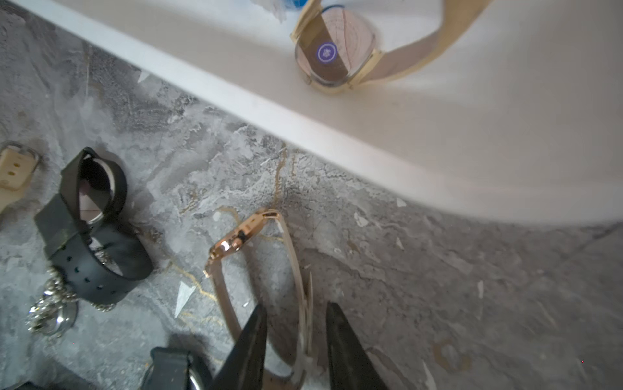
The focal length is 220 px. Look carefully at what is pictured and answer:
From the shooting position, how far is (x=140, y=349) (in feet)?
0.420

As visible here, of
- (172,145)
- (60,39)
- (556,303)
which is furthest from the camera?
(60,39)

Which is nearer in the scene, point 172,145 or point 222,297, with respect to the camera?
point 222,297

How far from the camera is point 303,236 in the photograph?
0.112 metres

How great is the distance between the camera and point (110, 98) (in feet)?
0.494

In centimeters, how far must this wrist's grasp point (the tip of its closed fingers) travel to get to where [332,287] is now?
2.1

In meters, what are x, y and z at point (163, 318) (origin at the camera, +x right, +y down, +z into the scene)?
(-0.078, 0.068, 0.126)

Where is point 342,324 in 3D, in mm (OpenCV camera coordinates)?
(16, 44, 79)

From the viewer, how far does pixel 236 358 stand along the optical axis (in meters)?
0.066

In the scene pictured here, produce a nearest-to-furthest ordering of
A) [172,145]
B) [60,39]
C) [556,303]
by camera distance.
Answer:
[556,303] < [172,145] < [60,39]

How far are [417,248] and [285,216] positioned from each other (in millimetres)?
64

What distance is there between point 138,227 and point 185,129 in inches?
2.52

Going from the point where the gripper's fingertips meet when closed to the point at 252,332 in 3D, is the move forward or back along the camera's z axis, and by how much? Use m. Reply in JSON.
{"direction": "back", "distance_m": 0.020}

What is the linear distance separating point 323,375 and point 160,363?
0.271ft

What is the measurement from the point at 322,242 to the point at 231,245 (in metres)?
0.046

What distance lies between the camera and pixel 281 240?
11.4cm

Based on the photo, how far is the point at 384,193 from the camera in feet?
0.343

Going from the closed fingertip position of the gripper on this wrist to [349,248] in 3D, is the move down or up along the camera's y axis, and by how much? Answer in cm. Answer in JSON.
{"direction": "up", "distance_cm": 2.5}

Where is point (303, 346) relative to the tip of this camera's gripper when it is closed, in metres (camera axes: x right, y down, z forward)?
(0.002, 0.016, 0.005)

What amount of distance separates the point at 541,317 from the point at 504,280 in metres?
0.017

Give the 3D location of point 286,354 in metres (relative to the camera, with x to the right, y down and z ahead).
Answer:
(-0.006, 0.075, 0.109)

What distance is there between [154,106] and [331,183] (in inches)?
4.86

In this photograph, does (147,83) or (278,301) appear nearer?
(278,301)

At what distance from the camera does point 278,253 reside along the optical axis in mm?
114

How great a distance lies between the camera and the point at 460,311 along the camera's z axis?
0.307 feet

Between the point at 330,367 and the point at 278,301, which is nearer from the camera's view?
the point at 330,367

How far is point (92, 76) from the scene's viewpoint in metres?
0.157
